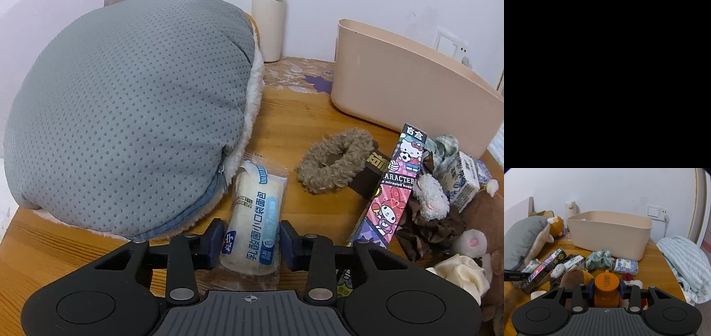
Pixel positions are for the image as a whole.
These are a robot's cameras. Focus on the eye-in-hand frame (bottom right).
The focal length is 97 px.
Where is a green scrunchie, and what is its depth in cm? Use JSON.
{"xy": [600, 261], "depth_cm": 23.9}
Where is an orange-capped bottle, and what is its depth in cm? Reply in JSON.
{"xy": [606, 283], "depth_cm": 11.5}
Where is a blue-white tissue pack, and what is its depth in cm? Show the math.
Pixel: (626, 266)
Opposite edges: (615, 265), (638, 268)
Size in pixels = √((638 − 615)² + (268 − 265)²) = 23 px
True size ≈ 6.5 cm
Depth = focal length × true size / size in pixels = 97 × 6.5 / 23 = 27.4 cm
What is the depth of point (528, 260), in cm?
25.8
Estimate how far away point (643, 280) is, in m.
0.245
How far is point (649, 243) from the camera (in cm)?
43.0
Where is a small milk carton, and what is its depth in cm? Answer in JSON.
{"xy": [575, 263], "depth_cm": 19.8}
